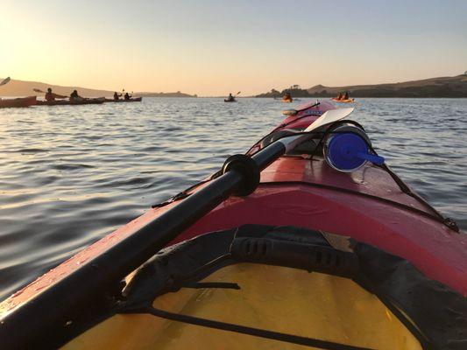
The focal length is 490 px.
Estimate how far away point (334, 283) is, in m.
1.771
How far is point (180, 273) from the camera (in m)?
1.730
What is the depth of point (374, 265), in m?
1.726
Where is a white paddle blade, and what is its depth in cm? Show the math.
Location: (329, 118)
Opposite edges: (305, 129), (353, 108)
Size in the image = sqrt((353 - 305)**2 + (129 - 108)**2) = 52 px
Real size ~ 22.0 cm
Distance from the camera = focal length * real size / size in the image = 490 * 22.0 / 52 = 207.3 cm
